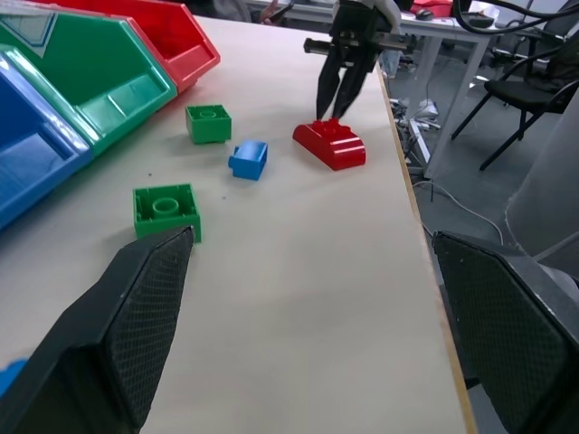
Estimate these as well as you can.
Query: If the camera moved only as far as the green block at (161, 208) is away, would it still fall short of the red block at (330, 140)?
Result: yes
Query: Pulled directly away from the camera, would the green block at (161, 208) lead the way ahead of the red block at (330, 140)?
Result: no
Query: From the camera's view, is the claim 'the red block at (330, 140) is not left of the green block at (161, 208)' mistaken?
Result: no
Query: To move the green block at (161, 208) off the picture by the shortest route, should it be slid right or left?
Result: left
